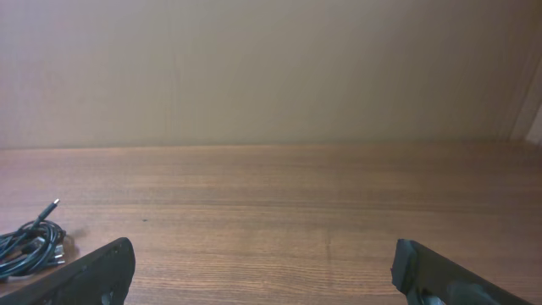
Along the camera's viewing axis, the surface at <387, 263> is 31.5 centimetres out.
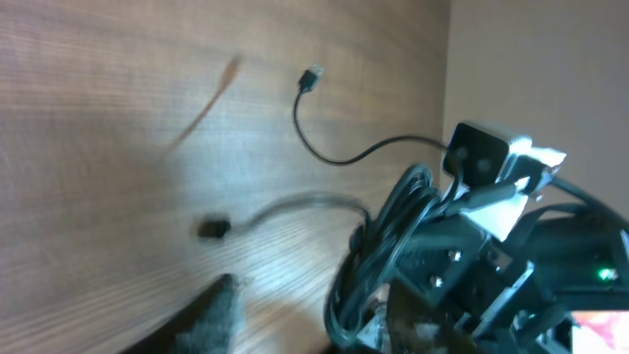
Along the camera's viewing axis, the surface at <48, 285> is 20.1 centimetres out.
